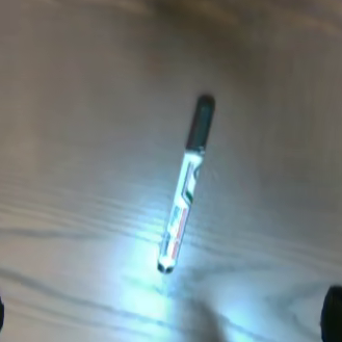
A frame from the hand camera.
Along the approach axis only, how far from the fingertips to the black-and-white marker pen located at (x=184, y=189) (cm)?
Approx. 15.6 cm
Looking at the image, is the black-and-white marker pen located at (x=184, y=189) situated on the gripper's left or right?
Right
